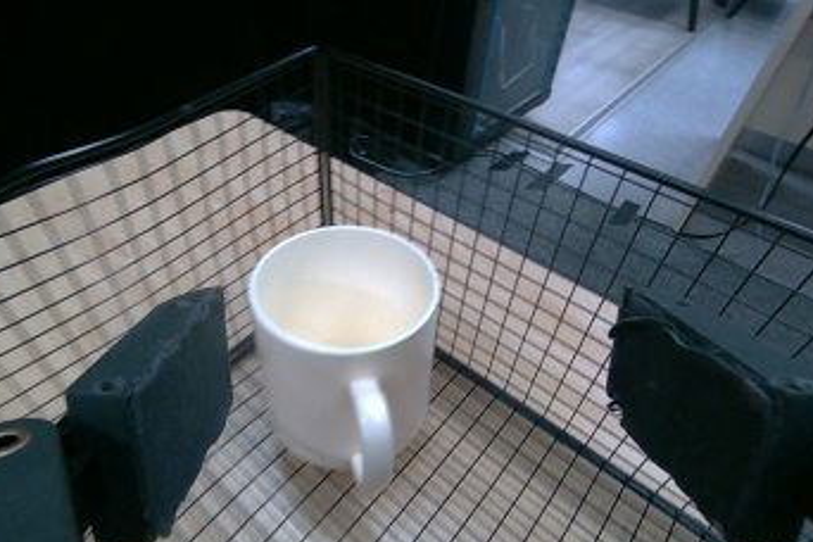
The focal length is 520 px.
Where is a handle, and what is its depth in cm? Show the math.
Position in the image: (372, 462)
Edge pixels: (370, 378), (374, 490)
Span in the image = √((374 - 370)² + (490 - 378)²) = 112 px
Real span ≈ 4.2 cm
Distance from the camera = focal length · real span / span in the image = 520 · 4.2 / 112 = 19.5 cm
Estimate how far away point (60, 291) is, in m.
0.345
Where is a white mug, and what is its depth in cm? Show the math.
Position in the image: (345, 284)
Edge pixels: (344, 227), (344, 467)
Span in the image = 467 - 227 = 240 px
Real span ≈ 11.1 cm
Distance from the camera = focal length · real span / span in the image = 520 · 11.1 / 240 = 24.1 cm
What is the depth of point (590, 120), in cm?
177.8
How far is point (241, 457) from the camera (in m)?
0.265
